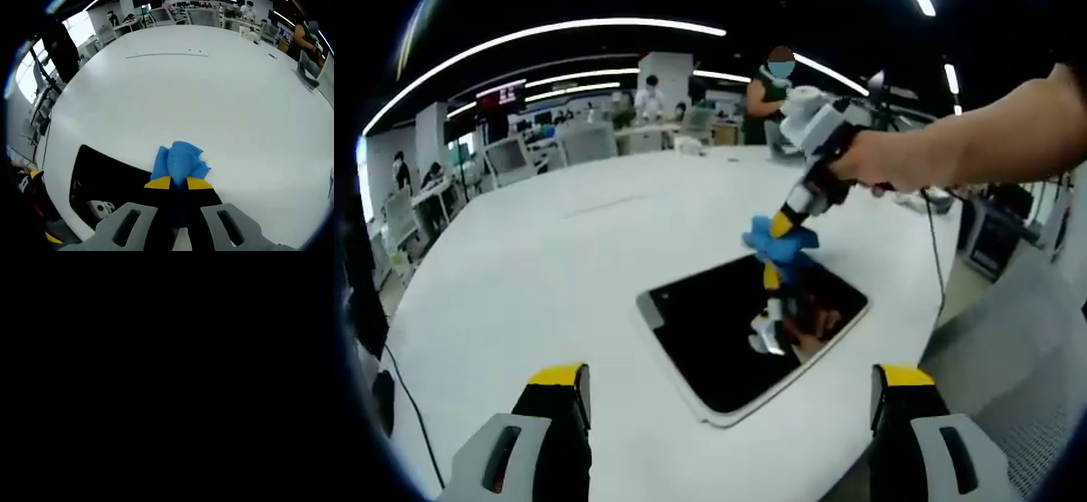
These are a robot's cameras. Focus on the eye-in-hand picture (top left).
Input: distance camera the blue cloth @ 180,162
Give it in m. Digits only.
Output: 0.112
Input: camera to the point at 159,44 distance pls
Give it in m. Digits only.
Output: 0.345
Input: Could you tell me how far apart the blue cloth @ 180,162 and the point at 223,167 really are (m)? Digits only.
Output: 0.069
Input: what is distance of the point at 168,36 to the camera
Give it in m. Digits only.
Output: 0.395
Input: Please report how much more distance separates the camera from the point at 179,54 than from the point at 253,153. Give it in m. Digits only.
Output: 0.147
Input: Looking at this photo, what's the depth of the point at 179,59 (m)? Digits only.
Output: 0.264
